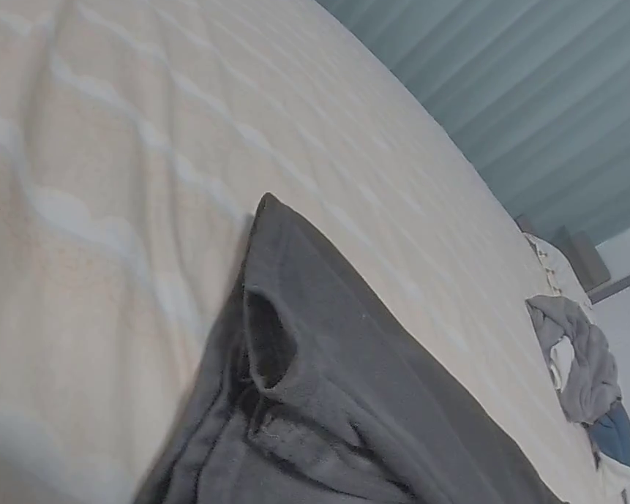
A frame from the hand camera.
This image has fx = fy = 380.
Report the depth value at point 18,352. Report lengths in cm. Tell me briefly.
In camera coordinates, point 18,352 has a depth of 8.0 centimetres.
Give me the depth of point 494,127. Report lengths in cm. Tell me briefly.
Point 494,127 sits 160.2 centimetres from the camera.
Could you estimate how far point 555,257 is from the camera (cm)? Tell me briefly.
The camera sees point 555,257 at a depth of 144.1 centimetres.
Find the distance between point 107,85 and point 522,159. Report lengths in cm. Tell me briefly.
As the crow flies, point 107,85 to point 522,159 is 184.0 centimetres.
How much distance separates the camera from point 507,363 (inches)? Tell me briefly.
In camera coordinates, point 507,363 has a depth of 16.9 inches.
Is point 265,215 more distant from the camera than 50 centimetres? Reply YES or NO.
NO
